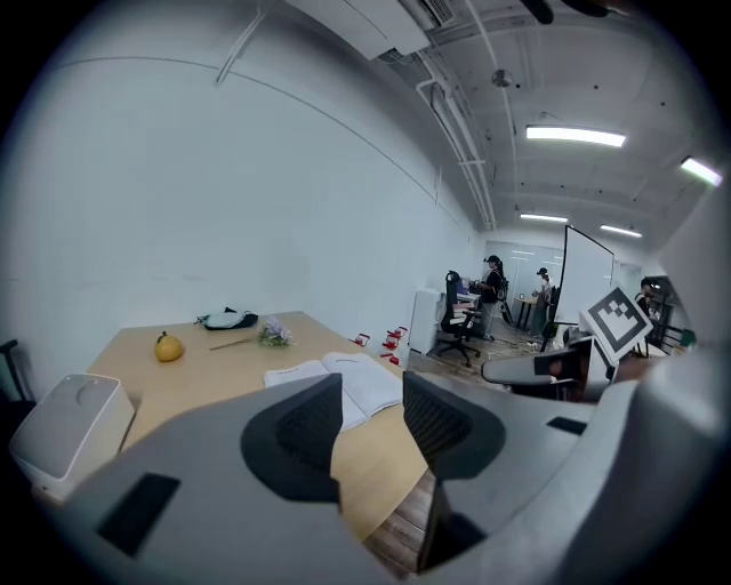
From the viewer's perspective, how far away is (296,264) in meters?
0.989

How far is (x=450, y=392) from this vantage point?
0.068 meters

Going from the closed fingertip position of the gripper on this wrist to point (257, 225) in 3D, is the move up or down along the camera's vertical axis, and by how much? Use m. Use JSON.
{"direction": "up", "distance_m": 0.395}

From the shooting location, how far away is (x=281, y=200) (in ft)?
2.758

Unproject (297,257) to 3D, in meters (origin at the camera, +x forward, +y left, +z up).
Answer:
(0.988, 0.437, 0.201)

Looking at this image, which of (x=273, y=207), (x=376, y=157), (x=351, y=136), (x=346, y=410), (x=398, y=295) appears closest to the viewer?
(x=346, y=410)

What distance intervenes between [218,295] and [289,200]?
2.101 feet

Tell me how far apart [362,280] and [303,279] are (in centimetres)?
53.5

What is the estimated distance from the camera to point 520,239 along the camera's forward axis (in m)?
3.840

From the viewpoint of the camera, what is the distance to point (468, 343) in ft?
8.286

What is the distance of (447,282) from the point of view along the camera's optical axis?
212.5 cm

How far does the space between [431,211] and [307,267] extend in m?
1.917

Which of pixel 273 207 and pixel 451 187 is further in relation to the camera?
pixel 451 187

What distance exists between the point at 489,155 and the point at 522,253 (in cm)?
278.5

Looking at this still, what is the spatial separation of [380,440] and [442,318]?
88.65 inches

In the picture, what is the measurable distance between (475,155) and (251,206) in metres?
2.633

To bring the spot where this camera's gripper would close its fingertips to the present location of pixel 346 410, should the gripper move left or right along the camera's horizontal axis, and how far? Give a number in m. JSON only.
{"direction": "left", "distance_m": 0.060}

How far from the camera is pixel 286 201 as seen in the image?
86.3 cm

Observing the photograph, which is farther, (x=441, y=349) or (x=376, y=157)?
(x=441, y=349)

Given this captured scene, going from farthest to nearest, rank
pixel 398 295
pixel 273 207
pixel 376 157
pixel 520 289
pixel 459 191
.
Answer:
1. pixel 520 289
2. pixel 459 191
3. pixel 398 295
4. pixel 376 157
5. pixel 273 207

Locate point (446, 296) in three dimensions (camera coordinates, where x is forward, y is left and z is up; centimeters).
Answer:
(227.4, -105.8, -8.0)

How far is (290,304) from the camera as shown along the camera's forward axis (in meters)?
1.005

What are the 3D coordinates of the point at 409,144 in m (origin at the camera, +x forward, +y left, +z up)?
(1.596, -0.454, 1.676)

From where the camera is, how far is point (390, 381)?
0.474 metres

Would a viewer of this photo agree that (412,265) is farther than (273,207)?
Yes

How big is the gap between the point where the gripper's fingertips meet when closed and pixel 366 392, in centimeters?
34.7

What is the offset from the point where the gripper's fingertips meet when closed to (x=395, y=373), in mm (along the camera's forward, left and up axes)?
(426, -78, -220)
